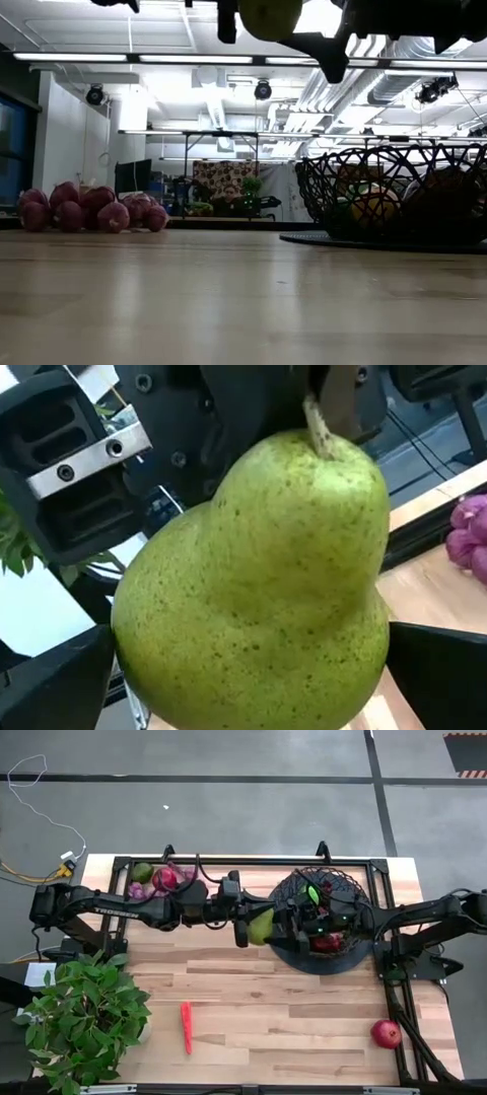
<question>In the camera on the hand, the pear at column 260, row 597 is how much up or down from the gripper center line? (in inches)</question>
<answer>up by 0.9</answer>
